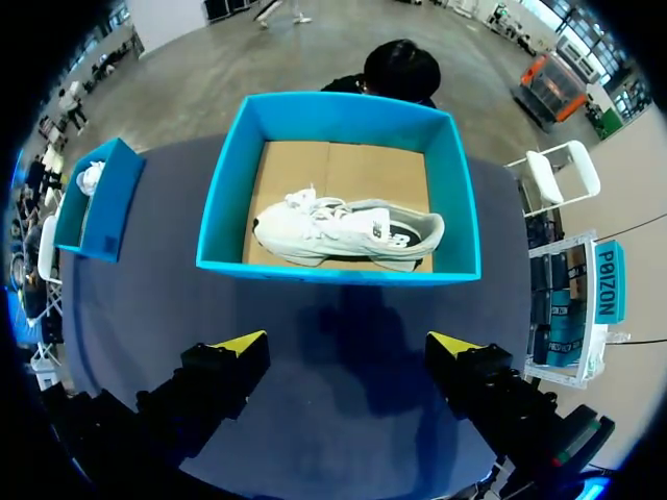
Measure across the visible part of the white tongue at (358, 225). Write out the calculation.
Real size ~ 6.3 cm
Edge pixels: (342, 225), (389, 225)
Apparent size = 389 - 342 = 47 px
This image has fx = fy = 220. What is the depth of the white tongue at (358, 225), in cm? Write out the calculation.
Depth = focal length * real size / apparent size = 220 * 6.3 / 47 = 29.5 cm
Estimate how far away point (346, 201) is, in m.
0.402
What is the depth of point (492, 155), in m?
1.463
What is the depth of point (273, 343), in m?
0.348
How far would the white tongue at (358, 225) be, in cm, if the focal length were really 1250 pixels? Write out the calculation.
Depth = focal length * real size / apparent size = 1250 * 6.3 / 47 = 167.6 cm
